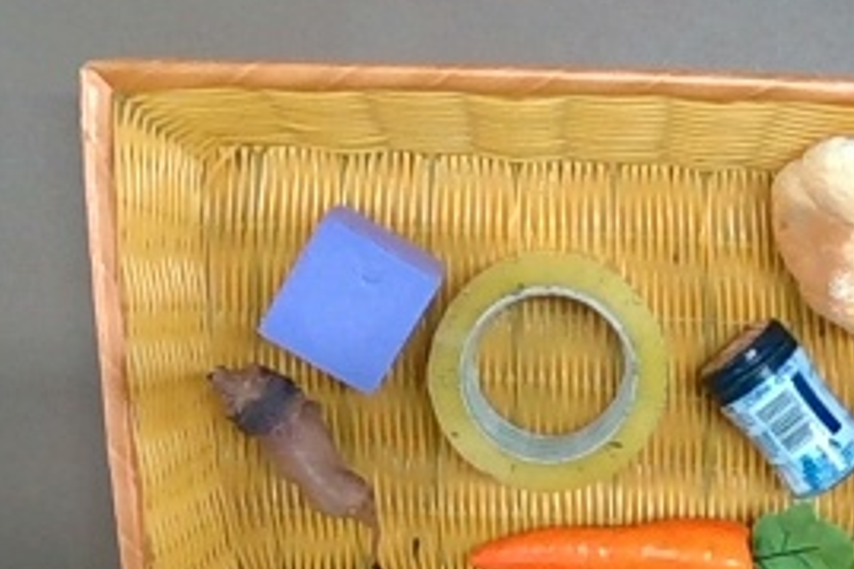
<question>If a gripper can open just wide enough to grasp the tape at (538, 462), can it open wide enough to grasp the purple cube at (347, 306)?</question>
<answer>Yes</answer>
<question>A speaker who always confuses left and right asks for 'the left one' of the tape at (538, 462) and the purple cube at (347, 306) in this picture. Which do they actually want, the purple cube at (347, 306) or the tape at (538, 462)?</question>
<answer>The tape</answer>
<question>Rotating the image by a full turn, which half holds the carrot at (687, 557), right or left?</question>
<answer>Right</answer>
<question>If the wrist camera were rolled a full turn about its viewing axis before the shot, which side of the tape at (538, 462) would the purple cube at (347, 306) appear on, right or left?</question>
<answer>Left</answer>
